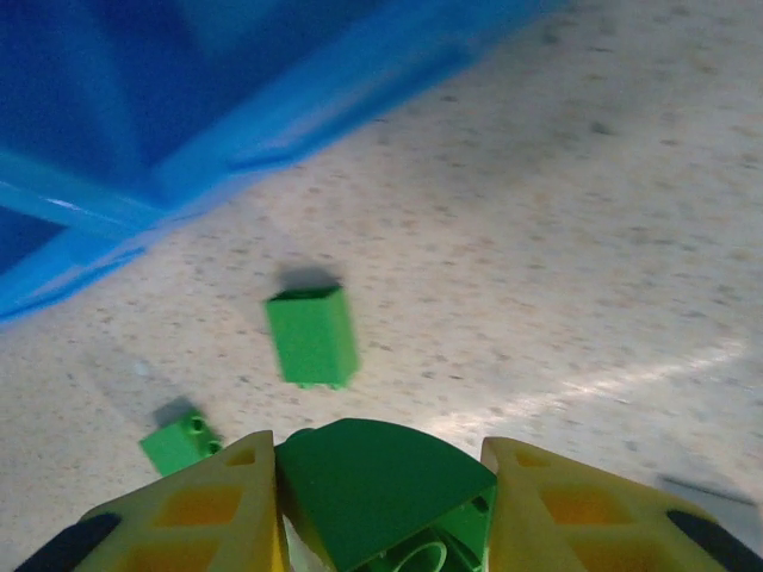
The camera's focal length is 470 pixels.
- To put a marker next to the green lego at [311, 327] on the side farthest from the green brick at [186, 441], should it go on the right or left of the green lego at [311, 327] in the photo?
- Right.
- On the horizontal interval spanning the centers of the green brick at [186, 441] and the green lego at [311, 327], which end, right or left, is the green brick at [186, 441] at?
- Left.
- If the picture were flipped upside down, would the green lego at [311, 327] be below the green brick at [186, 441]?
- Yes.
